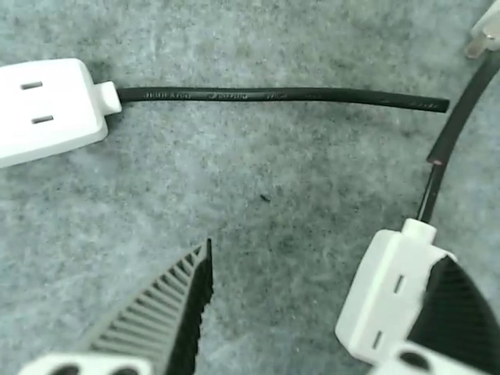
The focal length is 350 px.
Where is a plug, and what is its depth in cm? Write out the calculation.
Pixel: (55, 109)
Opposite edges: (47, 60), (63, 152)
Span in pixels = sqrt((63 - 47)**2 + (152 - 60)**2) = 93 px
True span ~ 3.2 cm
Distance from the camera = focal length * true span / span in pixels = 350 * 3.2 / 93 = 12.0 cm
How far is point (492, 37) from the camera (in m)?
0.160
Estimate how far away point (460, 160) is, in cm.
15.7
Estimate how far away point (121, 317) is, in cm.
8.7
